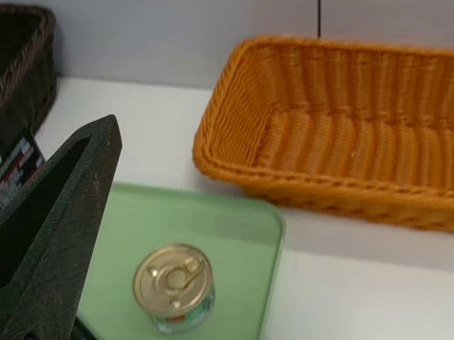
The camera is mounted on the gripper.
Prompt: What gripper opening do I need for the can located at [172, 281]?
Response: Edge to edge, the can located at [172, 281] spans 2.5 inches.

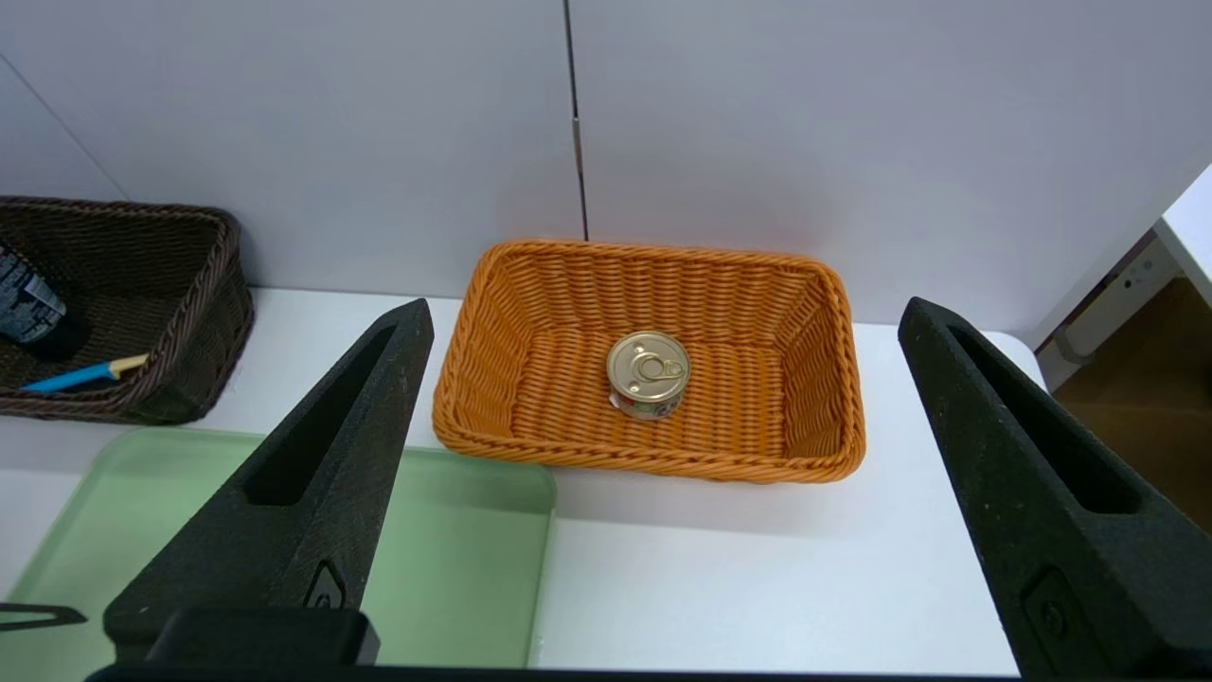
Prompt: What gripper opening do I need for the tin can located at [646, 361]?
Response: Edge to edge, the tin can located at [646, 361] spans 2.5 inches.

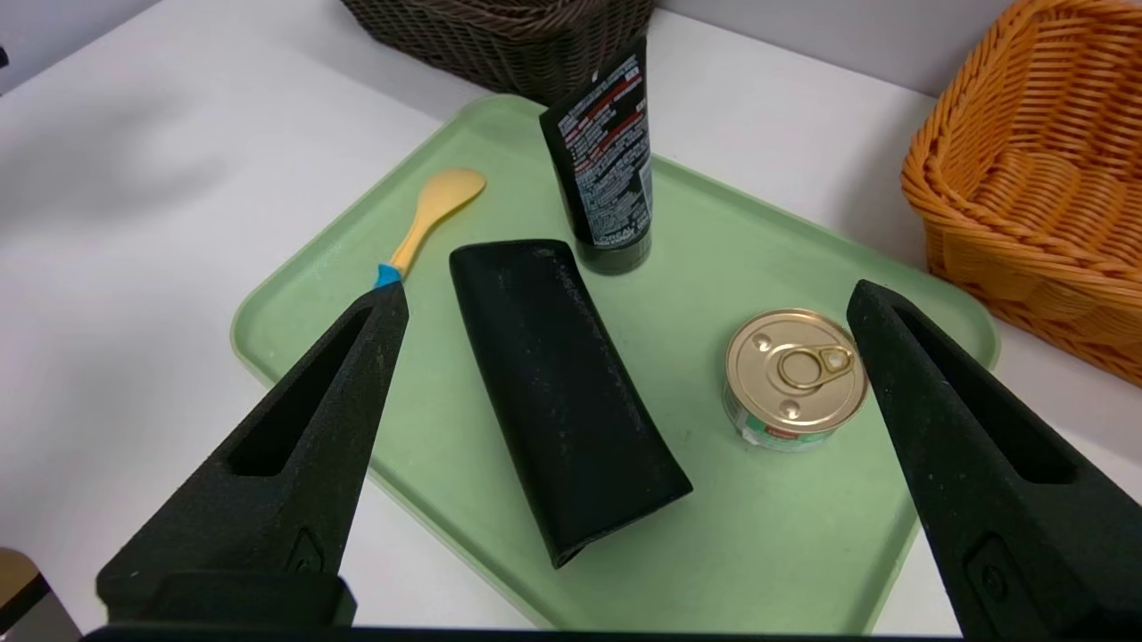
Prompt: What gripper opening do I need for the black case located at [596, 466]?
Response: Edge to edge, the black case located at [596, 466] spans 2.7 inches.

